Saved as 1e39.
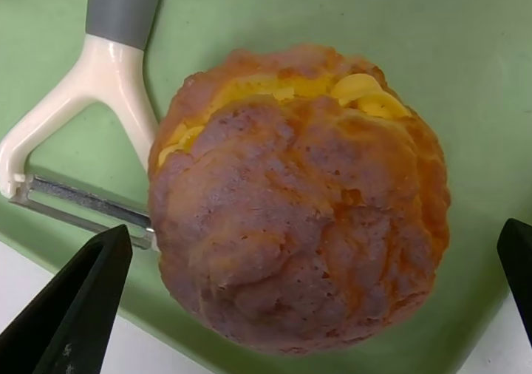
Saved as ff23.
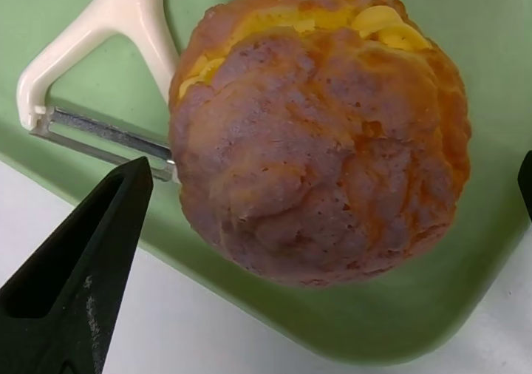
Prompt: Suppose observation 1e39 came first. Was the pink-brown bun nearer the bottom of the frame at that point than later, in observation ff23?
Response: yes

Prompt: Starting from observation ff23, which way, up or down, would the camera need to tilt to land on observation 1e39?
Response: up

